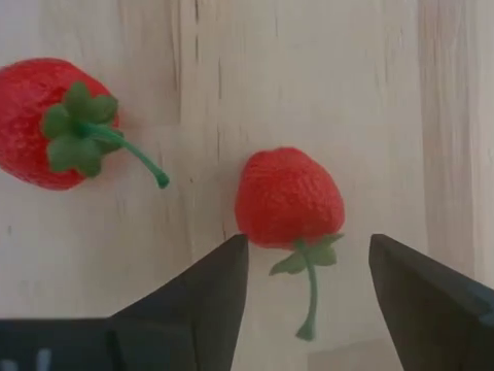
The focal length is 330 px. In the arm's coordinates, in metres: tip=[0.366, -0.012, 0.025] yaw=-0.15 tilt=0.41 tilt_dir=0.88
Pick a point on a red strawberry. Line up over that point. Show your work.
Red strawberry: at (45, 117)
Where the gripper would land: (307, 240)
Error right in the image ~ -0.076 m
Error up in the image ~ 0.036 m
Image right, in the arm's axes = (cos(yaw), sin(yaw)) = (cos(-0.15), sin(-0.15)) = (0.989, -0.149)
Image up, in the arm's axes = (-sin(yaw), cos(yaw)) = (0.149, 0.989)
Move = error right * image right + error up * image up = -0.076 * (0.989, -0.149) + 0.036 * (0.149, 0.989) = (-0.070, 0.047) m
Goal = tip + move = (0.366, -0.012) + (-0.070, 0.047) = (0.296, 0.035) m
Distance to move = sqrt((-0.070)**2 + 0.047**2) = 0.084 m
Already lined up (within 0.02 m)? 0.084 >= 0.02, so no
